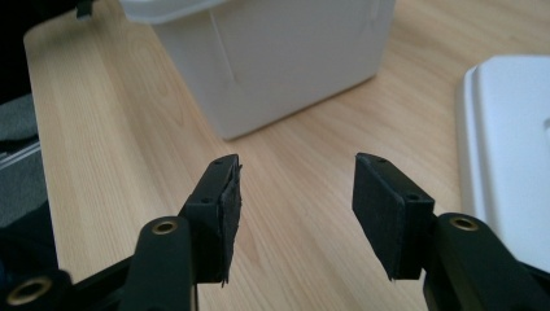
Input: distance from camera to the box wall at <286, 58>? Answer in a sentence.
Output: The box wall at <286, 58> has a depth from the camera of 19.2 centimeters.
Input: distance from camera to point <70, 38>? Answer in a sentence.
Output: Point <70, 38> has a depth from the camera of 36.8 centimeters.
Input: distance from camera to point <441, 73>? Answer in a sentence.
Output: Point <441, 73> has a depth from the camera of 24.4 centimeters.
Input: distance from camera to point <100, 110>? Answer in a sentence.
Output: Point <100, 110> has a depth from the camera of 28.2 centimeters.
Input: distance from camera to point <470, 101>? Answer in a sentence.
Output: Point <470, 101> has a depth from the camera of 20.4 centimeters.
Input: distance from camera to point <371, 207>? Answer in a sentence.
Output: Point <371, 207> has a depth from the camera of 8.6 centimeters.
